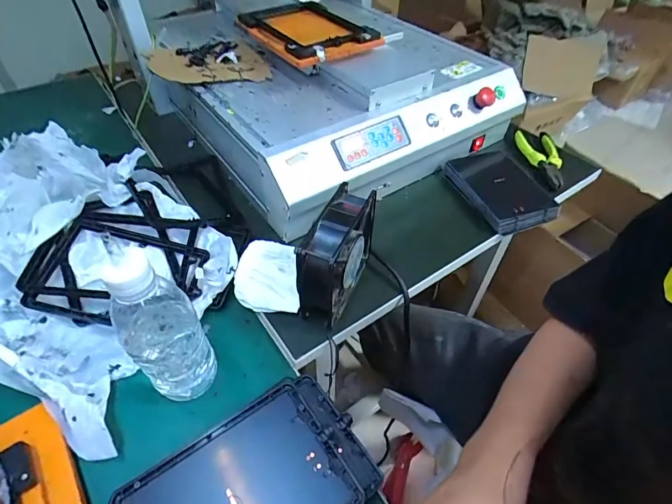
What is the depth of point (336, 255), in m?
0.407
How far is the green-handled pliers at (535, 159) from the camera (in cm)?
62.8
